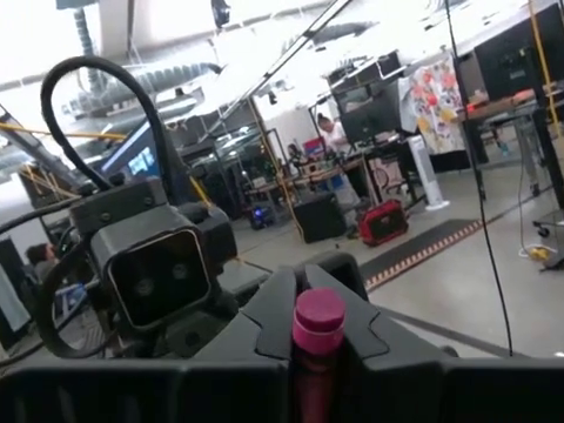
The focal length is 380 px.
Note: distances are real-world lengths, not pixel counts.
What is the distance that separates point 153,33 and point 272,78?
1758mm

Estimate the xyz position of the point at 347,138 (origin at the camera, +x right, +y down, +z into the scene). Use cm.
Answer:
(82.8, -93.8, 493.1)

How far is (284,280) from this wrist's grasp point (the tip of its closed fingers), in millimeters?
17

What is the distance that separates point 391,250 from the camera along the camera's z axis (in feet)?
13.01

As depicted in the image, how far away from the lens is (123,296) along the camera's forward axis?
0.573 feet

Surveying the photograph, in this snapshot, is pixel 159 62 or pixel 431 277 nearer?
pixel 431 277

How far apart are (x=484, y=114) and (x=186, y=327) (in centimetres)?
367.0

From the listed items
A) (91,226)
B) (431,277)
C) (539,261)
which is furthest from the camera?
(431,277)

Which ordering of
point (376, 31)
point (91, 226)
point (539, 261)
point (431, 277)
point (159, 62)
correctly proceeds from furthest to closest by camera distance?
point (376, 31) → point (159, 62) → point (431, 277) → point (539, 261) → point (91, 226)

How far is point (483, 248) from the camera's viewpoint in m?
3.23

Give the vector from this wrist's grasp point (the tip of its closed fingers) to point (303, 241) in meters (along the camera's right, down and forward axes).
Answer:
(0.283, 0.393, 5.128)

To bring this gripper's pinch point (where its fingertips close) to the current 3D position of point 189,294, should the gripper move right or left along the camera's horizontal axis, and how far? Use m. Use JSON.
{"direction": "left", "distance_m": 0.052}

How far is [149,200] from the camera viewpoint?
0.776 ft

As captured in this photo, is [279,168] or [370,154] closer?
[370,154]

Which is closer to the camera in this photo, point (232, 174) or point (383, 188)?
point (383, 188)

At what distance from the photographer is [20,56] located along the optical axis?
3.83 meters

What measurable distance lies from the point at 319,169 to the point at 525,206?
2.45 m

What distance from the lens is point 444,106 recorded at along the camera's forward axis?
13.737ft

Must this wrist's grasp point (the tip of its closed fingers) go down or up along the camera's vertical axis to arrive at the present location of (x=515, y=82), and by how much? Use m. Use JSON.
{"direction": "up", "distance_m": 0.912}

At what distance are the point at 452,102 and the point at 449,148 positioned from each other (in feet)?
1.83

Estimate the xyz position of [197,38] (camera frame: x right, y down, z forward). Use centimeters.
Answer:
(-111.8, -229.4, 499.9)

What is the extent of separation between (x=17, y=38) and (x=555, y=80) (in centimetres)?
451.1

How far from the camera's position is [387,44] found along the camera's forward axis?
5.26 meters

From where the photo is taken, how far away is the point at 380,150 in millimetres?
4751

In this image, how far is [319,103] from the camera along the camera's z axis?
5326mm

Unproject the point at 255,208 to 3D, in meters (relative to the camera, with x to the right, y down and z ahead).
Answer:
(-0.425, -0.043, 5.999)

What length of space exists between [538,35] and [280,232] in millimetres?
4196
